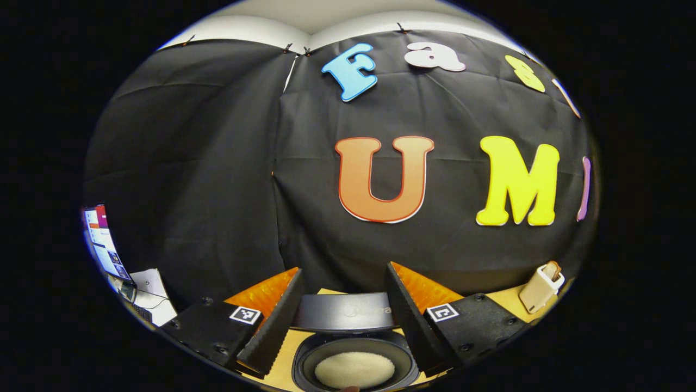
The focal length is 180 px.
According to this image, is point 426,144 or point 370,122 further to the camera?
point 370,122

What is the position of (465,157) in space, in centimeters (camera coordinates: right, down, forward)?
(33.7, -13.0, 39.4)

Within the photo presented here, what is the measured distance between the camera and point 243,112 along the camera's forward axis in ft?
1.685

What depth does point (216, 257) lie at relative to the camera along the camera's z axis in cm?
48.3

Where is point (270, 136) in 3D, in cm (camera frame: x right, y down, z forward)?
(-31.1, -27.8, 61.1)

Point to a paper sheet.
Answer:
[146,283]

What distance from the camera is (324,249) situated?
60.5cm

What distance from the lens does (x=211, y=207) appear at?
0.476m

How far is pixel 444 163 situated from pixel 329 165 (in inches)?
14.61

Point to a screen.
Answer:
[103, 242]

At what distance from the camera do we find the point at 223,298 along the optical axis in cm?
47.5

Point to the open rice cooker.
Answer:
[353,360]

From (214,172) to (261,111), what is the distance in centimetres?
33.4

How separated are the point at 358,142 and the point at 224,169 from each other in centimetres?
49.0

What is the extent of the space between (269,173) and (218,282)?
1.853 feet

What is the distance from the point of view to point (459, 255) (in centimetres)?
41.5

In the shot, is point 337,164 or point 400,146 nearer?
point 400,146

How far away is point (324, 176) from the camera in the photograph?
58.1 centimetres

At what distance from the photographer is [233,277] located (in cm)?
51.9

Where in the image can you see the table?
[503,296]

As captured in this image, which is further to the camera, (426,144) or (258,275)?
(258,275)
